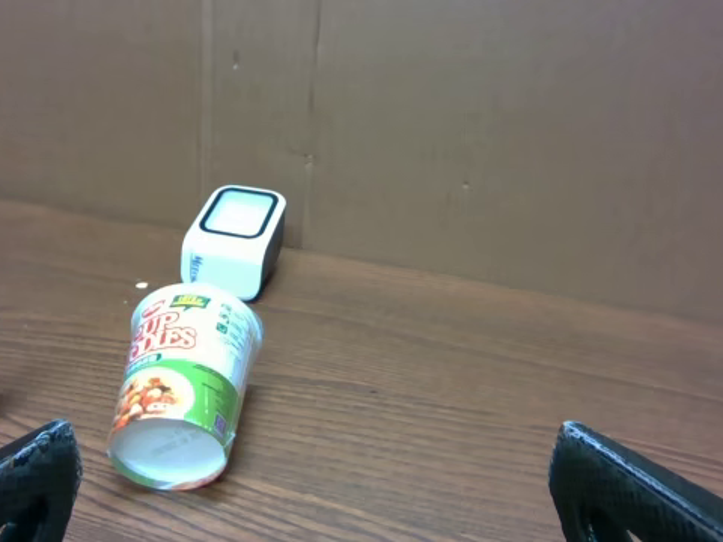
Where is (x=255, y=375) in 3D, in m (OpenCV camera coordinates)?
(-0.090, 0.088, 0.405)

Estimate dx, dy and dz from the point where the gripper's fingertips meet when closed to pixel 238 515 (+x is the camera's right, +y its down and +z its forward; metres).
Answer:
(-0.063, 0.111, 0.190)

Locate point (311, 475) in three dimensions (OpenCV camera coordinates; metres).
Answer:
(-0.034, 0.134, 0.319)

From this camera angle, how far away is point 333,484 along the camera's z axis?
316mm

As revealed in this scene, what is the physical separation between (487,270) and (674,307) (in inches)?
8.66

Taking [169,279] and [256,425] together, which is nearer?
[256,425]

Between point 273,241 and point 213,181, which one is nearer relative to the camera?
point 273,241

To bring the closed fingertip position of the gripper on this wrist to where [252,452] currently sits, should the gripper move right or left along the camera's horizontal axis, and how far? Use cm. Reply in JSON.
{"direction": "left", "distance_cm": 6.5}

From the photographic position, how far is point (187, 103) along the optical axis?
1.998 feet

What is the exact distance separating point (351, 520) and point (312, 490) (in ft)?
0.103

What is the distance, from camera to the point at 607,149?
563 mm

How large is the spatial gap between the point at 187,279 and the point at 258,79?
0.262 metres

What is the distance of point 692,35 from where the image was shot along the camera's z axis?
511 millimetres

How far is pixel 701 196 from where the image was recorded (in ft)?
1.866

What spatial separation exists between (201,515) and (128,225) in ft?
1.647

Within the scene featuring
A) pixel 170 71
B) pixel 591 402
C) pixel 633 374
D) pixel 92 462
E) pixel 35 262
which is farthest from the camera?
pixel 170 71

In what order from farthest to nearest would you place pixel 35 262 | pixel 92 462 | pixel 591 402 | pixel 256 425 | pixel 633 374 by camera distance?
pixel 35 262
pixel 633 374
pixel 591 402
pixel 256 425
pixel 92 462

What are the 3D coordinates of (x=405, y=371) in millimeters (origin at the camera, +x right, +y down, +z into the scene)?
(38, 89, 441)

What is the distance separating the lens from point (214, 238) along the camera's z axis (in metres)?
0.501

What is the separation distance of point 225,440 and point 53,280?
1.158 ft

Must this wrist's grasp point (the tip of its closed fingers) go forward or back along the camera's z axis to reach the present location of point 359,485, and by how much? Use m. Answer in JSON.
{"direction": "forward", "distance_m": 0.224}

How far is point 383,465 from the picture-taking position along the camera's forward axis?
338 mm

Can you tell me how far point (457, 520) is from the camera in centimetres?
30.7

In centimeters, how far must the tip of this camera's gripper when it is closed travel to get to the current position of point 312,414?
28.9

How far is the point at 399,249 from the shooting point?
645mm

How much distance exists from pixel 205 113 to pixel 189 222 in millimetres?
155

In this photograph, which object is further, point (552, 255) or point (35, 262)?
point (552, 255)
